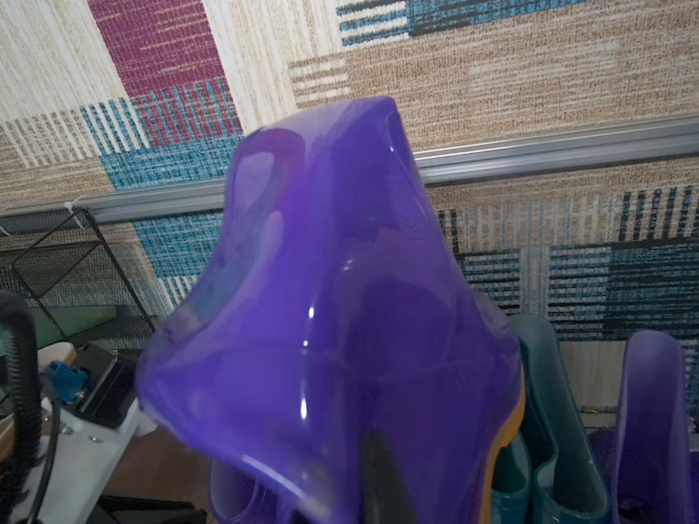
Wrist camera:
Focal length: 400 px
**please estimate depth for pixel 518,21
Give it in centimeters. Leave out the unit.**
37.5

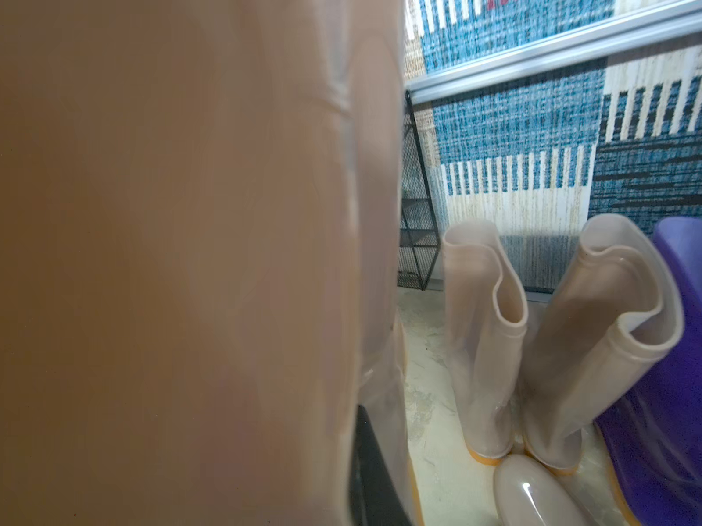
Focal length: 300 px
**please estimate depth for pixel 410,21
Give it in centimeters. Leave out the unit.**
42.6

